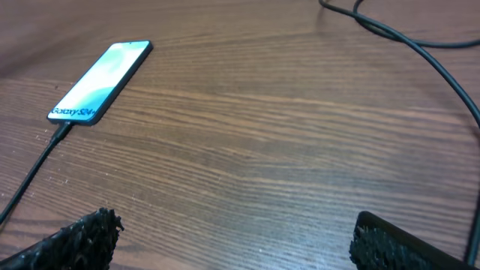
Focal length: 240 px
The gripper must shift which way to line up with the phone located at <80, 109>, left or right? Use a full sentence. To grasp the phone located at <80, 109>, the jaws have to slide left.
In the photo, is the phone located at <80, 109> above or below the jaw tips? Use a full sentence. In the photo, the phone located at <80, 109> is above the jaw tips.
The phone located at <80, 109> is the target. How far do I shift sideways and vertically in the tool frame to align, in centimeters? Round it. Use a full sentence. The sideways and vertical offset from the gripper's axis to the phone located at <80, 109> is 19 centimeters to the left and 2 centimeters down.
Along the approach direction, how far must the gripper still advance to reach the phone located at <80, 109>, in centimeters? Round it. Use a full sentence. Along the gripper's pointing direction, the phone located at <80, 109> lies ahead of the fingertips by 20 centimeters.
